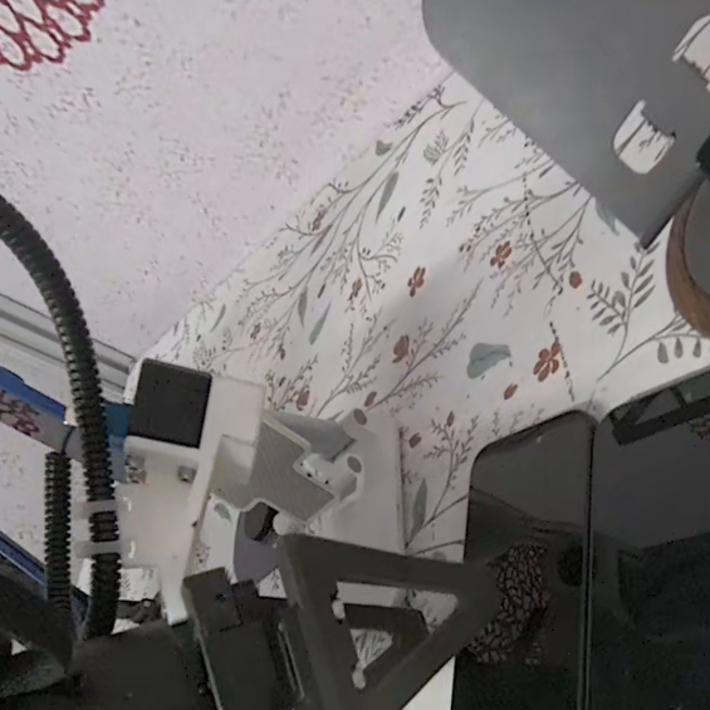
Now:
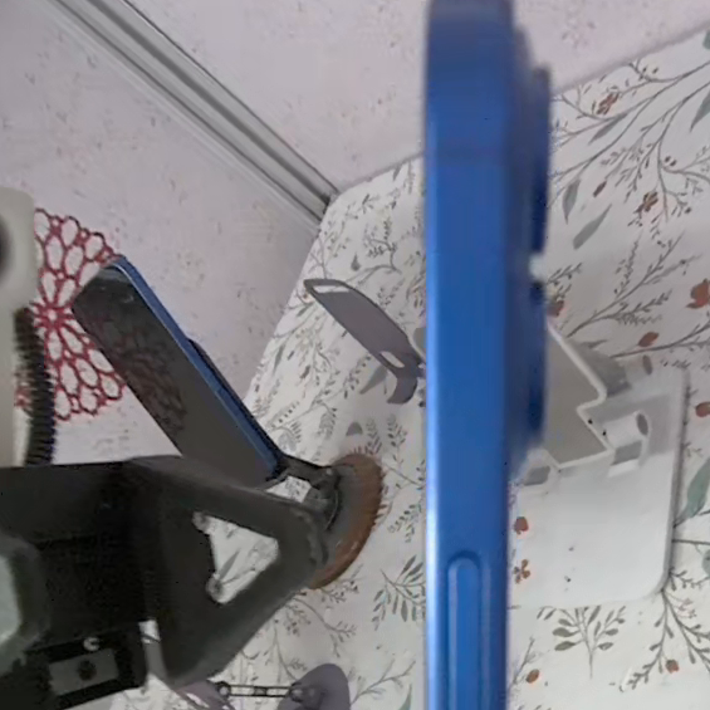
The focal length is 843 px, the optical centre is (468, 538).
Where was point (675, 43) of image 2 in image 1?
[359, 158]
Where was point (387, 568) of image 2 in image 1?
hidden
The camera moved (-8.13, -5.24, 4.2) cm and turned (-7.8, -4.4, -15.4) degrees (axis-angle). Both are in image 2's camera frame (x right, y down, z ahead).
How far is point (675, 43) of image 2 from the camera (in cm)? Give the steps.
Same point in image 1: (359, 158)
Lens distortion: small, but non-square pixels can throw off triangulation
Depth ~ 51.5 cm
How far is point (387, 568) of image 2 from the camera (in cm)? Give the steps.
Same point in image 1: hidden, so can't triangulate
Depth ~ 51.5 cm
